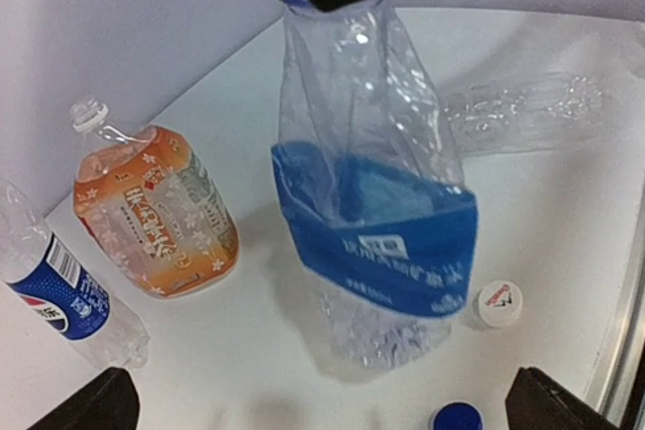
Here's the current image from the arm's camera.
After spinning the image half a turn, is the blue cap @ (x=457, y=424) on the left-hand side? yes
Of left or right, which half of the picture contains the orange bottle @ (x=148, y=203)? left
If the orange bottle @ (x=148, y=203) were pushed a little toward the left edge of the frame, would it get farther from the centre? yes
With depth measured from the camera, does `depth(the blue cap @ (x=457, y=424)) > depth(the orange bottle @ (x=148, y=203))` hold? no
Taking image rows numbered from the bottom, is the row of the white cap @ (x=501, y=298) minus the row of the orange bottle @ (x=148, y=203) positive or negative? negative
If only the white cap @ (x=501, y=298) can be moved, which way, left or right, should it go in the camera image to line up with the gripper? left
